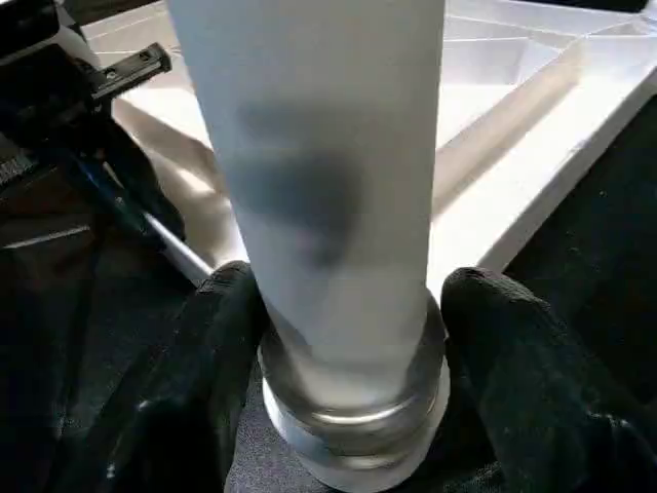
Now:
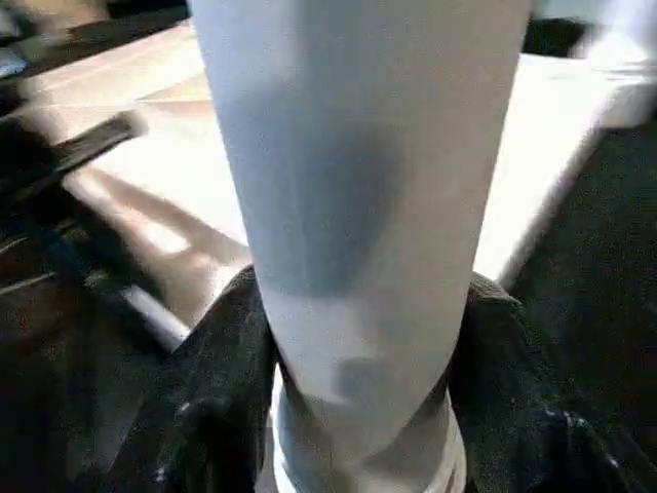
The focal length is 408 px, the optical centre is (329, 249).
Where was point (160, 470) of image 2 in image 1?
on the gripper
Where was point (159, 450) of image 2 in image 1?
on the gripper
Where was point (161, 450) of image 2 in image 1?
on the gripper
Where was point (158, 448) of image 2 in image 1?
on the gripper
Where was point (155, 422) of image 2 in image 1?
on the gripper
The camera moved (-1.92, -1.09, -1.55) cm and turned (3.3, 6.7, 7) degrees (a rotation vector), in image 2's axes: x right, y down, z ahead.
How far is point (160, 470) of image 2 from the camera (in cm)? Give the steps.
In image 1: it moves with the camera, so can't triangulate
Estimated depth ≈ 5.3 cm
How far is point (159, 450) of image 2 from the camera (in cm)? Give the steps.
In image 1: it moves with the camera, so can't triangulate
Estimated depth ≈ 5.5 cm
